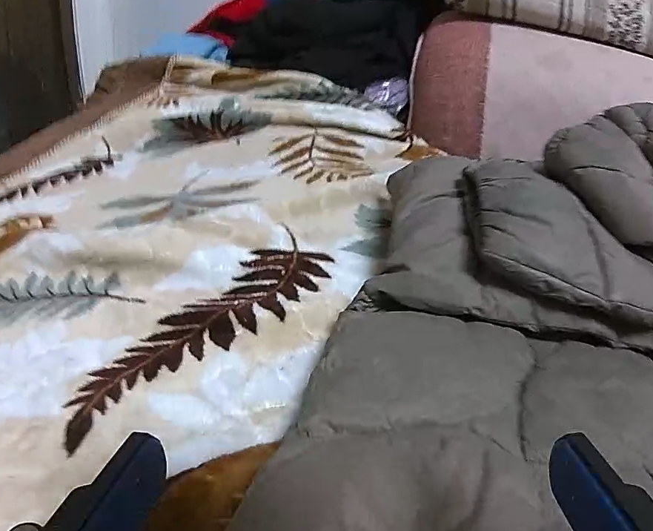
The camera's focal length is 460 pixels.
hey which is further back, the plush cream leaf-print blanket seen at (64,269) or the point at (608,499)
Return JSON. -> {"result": "plush cream leaf-print blanket seen at (64,269)"}
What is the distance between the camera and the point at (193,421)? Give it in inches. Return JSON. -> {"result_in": 8.6}
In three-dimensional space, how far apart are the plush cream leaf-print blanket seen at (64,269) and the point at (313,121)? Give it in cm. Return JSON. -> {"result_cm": 35.6}
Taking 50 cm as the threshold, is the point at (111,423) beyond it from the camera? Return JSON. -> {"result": false}
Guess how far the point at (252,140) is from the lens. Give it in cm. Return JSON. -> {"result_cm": 52.7}
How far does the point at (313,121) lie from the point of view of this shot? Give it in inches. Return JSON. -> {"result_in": 22.1}
